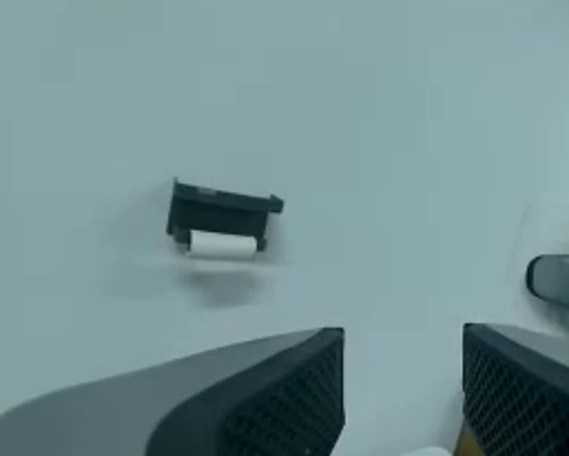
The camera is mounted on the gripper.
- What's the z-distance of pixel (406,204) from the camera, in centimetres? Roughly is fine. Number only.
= 78
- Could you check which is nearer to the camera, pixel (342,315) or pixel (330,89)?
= pixel (330,89)
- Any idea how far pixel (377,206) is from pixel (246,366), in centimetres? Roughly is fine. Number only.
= 71
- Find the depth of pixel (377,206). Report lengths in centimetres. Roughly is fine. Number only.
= 76
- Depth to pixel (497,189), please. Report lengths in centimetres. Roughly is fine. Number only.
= 87
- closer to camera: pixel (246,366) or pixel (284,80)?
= pixel (246,366)
